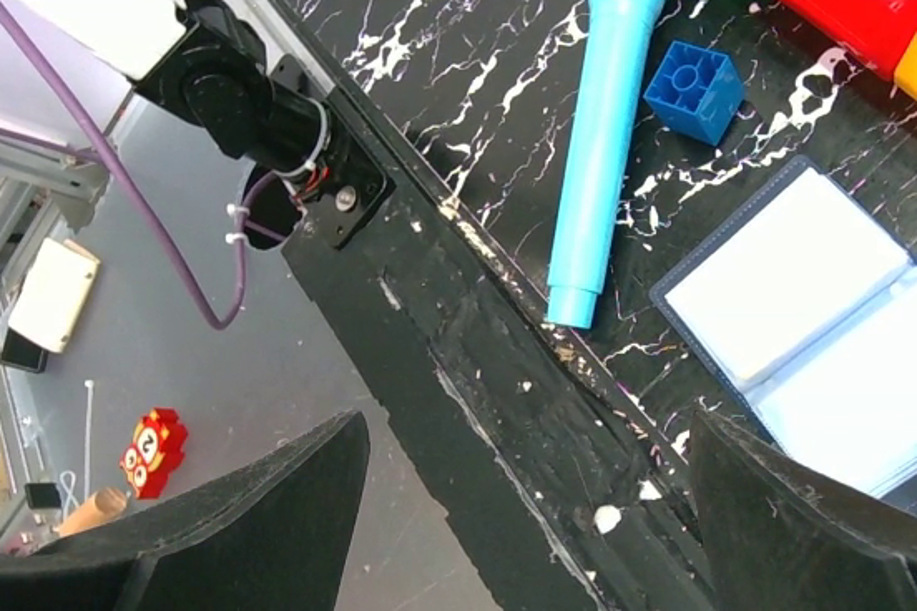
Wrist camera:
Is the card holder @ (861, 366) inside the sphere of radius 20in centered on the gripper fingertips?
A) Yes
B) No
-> A) Yes
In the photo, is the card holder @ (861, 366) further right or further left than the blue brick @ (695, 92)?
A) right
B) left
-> A) right
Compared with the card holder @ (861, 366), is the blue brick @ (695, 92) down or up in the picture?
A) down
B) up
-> B) up
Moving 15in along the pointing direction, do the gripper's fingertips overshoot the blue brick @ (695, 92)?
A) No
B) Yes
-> B) Yes
